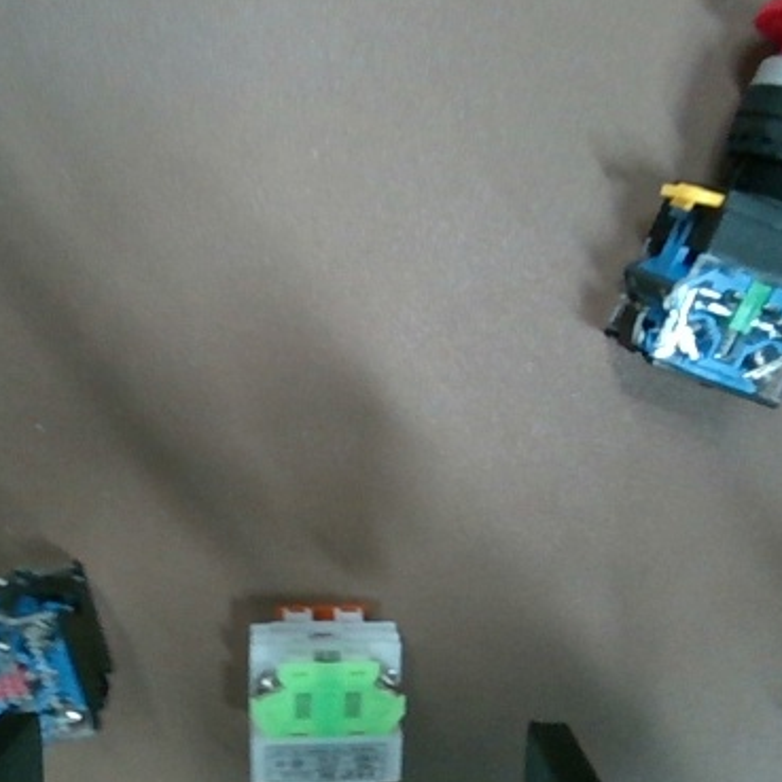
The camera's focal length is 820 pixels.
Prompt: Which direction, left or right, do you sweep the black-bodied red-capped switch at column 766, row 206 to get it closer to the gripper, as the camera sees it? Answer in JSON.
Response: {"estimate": "left"}

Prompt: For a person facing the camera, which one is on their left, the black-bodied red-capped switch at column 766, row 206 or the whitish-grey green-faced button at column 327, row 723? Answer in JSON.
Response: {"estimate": "the black-bodied red-capped switch"}

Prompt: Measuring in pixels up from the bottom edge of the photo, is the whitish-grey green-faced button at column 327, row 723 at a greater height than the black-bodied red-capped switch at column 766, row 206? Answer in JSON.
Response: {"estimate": "no"}

